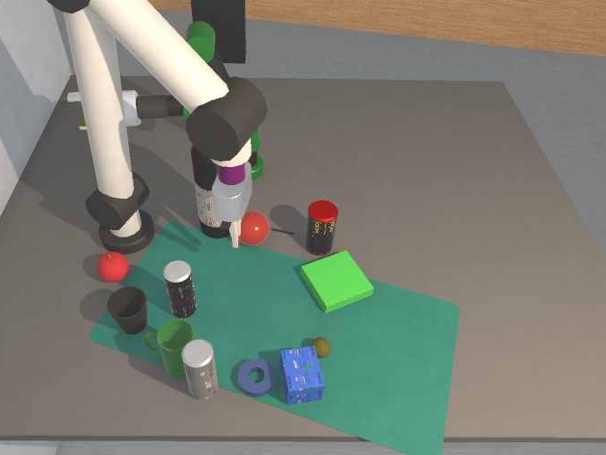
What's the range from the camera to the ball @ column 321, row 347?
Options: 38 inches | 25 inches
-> 38 inches
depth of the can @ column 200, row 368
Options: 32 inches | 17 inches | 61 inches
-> 32 inches
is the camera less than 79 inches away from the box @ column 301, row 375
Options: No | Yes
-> Yes
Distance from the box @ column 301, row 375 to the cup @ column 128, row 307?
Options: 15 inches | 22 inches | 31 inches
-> 15 inches
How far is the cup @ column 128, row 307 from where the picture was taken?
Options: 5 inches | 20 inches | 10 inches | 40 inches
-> 40 inches
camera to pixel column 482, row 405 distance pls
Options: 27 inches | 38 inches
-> 38 inches
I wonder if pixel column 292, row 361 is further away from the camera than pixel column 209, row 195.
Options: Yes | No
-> No
